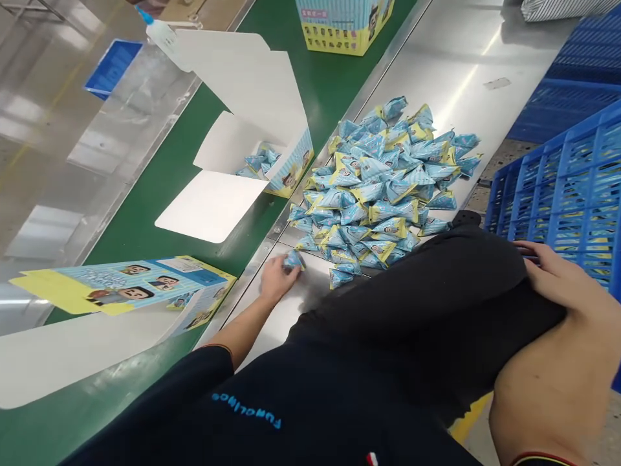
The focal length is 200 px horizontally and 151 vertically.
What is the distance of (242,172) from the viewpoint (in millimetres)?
613

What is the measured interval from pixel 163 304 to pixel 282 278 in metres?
0.407

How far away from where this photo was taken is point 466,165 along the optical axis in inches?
19.92

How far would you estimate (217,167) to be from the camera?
52.4cm

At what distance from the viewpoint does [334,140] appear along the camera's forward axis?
1.861 ft

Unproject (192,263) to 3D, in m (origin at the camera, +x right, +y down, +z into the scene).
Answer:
(-0.353, 0.120, 0.598)

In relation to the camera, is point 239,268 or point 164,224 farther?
point 239,268

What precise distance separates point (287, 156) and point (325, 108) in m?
0.623

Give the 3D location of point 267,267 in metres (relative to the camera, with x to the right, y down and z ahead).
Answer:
(-0.103, 0.111, 0.488)

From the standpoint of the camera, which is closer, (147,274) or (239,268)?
(147,274)

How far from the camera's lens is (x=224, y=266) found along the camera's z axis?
2.183 feet

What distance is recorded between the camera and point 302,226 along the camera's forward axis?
1.801 ft

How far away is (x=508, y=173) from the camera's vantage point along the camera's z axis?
665 mm

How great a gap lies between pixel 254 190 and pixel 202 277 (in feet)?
1.078

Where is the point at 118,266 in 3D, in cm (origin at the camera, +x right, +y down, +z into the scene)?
(-42.2, 9.8, 43.6)

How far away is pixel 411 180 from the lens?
46.1 centimetres

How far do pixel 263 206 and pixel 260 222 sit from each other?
0.224ft

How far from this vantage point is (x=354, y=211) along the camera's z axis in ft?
1.481

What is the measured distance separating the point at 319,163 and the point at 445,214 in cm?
39.7

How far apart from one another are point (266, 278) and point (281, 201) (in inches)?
12.08
